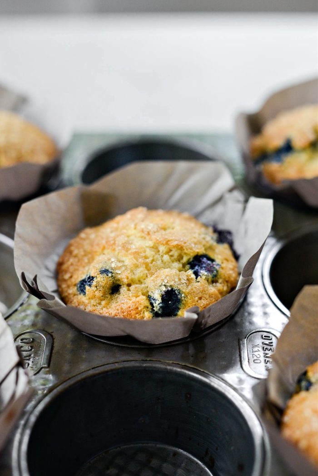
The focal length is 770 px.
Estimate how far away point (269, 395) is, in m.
0.236
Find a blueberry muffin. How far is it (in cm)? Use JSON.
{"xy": [146, 265], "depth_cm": 28.0}
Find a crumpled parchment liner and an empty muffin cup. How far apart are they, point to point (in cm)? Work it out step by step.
Crumpled parchment liner: pixel (119, 199), depth ≈ 32.4 cm
Empty muffin cup: pixel (137, 154), depth ≈ 38.2 cm
Gap across the image ≈ 2.6 cm
Depth gap = 38.2 - 32.4 = 5.8 cm
Distance = √(gap across the image² + depth gap²) = √(2.6² + 5.8²) = 6.4 cm
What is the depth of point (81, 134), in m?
0.391
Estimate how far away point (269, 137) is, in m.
0.351
